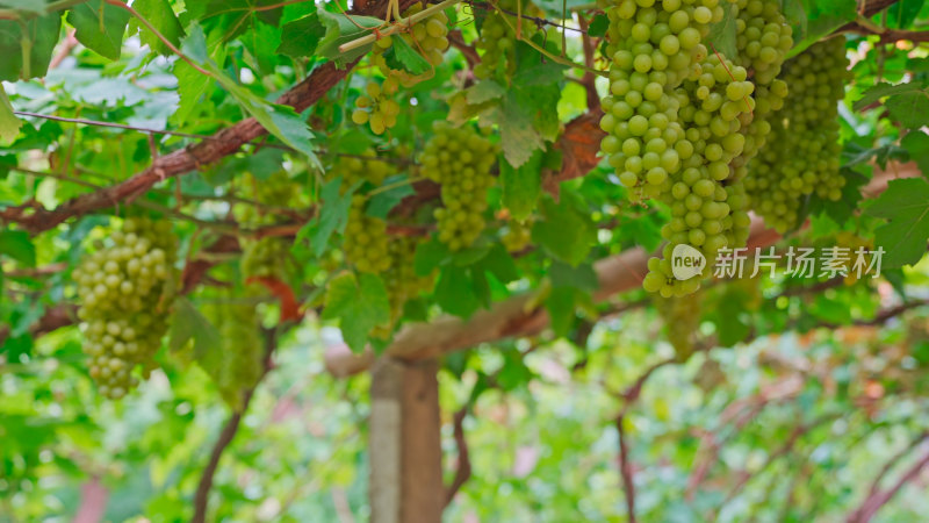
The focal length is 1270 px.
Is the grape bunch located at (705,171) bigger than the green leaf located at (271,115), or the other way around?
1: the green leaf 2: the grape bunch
2
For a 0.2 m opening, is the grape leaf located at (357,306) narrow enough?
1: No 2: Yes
2
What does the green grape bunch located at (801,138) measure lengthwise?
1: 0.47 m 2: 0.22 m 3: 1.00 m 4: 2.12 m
2
